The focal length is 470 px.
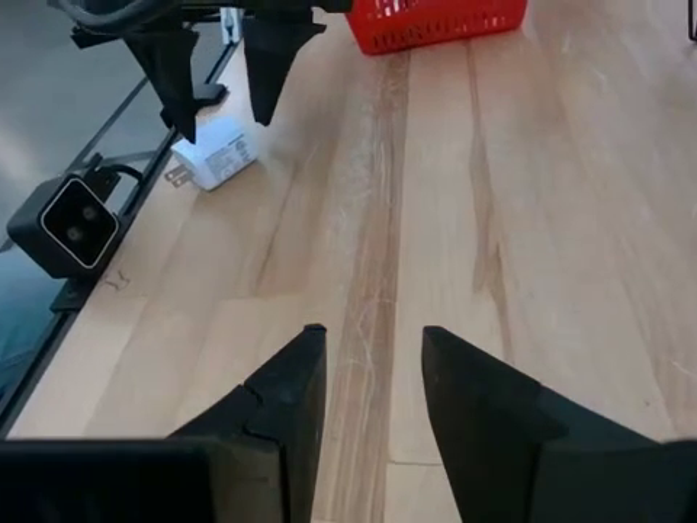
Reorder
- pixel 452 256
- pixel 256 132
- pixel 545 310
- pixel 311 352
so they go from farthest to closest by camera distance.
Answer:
pixel 256 132 > pixel 452 256 > pixel 545 310 > pixel 311 352

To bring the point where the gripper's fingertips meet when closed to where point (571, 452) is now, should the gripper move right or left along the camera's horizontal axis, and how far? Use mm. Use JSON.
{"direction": "right", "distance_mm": 20}

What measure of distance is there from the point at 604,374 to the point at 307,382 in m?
0.144

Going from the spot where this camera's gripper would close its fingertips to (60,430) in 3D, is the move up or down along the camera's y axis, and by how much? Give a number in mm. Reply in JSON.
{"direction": "down", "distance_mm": 61}

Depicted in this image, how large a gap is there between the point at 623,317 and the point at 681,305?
0.022 meters

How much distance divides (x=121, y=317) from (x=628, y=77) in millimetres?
329

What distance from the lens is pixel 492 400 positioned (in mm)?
71

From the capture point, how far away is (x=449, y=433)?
0.089 m

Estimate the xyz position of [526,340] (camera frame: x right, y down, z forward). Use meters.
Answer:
(0.071, 0.032, 0.192)

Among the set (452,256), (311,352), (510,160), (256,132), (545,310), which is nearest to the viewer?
(311,352)

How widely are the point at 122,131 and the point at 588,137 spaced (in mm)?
2406

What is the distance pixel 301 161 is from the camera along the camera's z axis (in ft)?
1.035

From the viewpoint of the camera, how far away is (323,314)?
0.739 ft

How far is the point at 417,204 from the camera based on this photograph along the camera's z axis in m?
0.261

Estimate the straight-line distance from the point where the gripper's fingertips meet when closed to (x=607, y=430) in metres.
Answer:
0.055

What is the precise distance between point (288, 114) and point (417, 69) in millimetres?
104

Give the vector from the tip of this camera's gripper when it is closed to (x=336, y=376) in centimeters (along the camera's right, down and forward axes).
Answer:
(-1.1, 3.0, 9.2)

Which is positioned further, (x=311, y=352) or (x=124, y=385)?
(x=124, y=385)

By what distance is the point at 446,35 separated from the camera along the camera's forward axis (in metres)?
0.373

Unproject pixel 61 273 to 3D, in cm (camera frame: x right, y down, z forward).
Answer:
(-17.0, 0.7, 27.0)

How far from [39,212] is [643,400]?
0.296 m

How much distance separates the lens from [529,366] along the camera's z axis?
18.5 cm

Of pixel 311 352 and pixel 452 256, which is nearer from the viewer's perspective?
pixel 311 352

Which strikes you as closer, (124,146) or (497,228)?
(497,228)

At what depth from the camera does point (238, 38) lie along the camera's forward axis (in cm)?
49.6

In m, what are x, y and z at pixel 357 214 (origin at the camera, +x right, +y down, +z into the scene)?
(0.005, -0.027, 0.268)

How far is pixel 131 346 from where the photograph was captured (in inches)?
9.44
